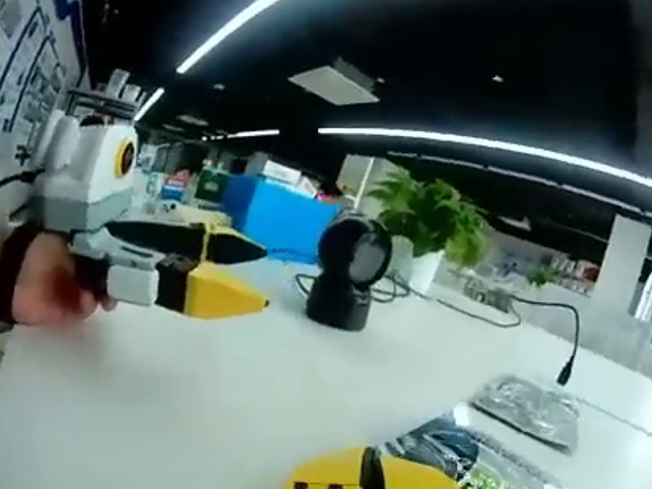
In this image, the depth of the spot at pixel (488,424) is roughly 0.230 metres.
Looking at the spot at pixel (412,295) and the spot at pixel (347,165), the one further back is the spot at pixel (347,165).
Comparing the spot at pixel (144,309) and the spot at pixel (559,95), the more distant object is the spot at pixel (559,95).
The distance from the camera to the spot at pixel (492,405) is 0.262 metres.
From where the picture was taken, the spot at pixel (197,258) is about 0.252 metres away.
